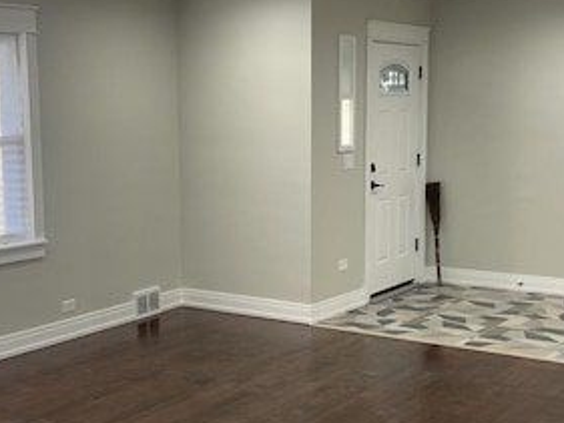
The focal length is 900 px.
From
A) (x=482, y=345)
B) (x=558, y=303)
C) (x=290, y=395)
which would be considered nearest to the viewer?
(x=290, y=395)

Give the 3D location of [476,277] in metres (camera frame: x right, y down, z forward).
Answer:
(1.62, 0.55, 7.53)

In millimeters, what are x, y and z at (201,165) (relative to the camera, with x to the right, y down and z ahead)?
(-594, -341, 6643)

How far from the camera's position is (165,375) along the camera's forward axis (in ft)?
16.7

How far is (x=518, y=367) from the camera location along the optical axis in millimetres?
5197

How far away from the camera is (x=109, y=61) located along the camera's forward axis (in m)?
6.10

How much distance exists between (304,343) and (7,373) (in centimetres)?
182

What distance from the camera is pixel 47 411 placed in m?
4.51

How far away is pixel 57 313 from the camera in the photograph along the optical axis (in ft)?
19.2

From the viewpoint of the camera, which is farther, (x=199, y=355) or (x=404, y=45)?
(x=404, y=45)

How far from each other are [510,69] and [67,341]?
158 inches

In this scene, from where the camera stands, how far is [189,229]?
6.77m

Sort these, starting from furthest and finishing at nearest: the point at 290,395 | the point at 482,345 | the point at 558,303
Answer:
1. the point at 558,303
2. the point at 482,345
3. the point at 290,395

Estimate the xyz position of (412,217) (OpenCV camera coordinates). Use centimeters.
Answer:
(108, 5, 748)

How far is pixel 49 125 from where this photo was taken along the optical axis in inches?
224

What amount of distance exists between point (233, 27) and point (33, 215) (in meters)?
1.95

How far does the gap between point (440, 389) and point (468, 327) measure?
1410 millimetres

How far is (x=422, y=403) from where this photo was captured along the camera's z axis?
4580mm

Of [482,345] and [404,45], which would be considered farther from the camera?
[404,45]

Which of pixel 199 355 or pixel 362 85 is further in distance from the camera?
pixel 362 85

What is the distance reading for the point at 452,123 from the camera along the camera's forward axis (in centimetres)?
750

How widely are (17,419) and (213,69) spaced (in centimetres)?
306

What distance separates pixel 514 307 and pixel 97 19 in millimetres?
3643
